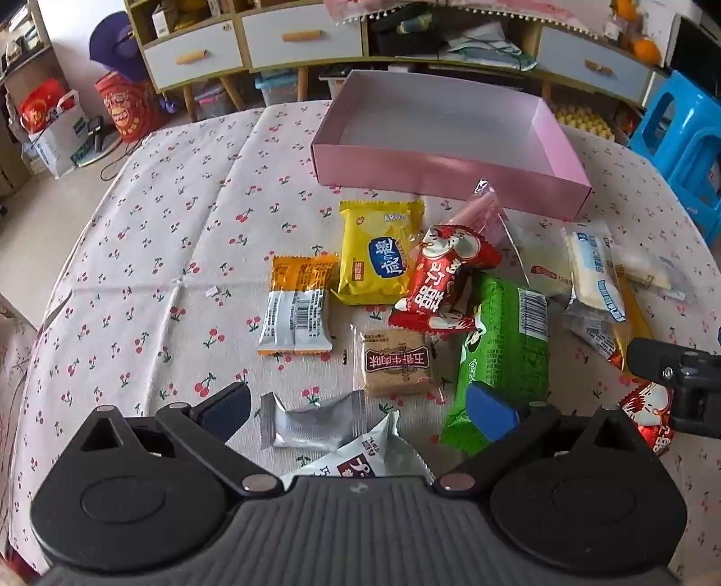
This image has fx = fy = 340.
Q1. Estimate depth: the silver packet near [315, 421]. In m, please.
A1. It's roughly 0.176 m from the lens.

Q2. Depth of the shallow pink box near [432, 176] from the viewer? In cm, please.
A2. I'd say 26.6 cm.

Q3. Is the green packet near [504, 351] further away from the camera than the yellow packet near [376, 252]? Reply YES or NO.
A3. NO

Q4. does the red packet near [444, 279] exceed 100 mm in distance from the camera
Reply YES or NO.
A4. YES

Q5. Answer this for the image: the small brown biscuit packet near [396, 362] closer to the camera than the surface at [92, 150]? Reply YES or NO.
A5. YES

